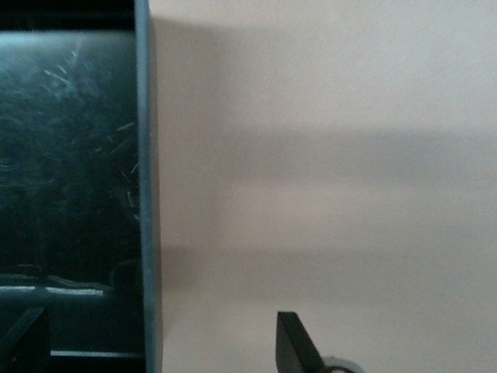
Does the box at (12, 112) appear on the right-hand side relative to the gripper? No
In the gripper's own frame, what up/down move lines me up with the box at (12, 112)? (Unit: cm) Up: 9.1 centimetres
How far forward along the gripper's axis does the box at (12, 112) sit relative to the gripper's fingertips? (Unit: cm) 7.1 centimetres
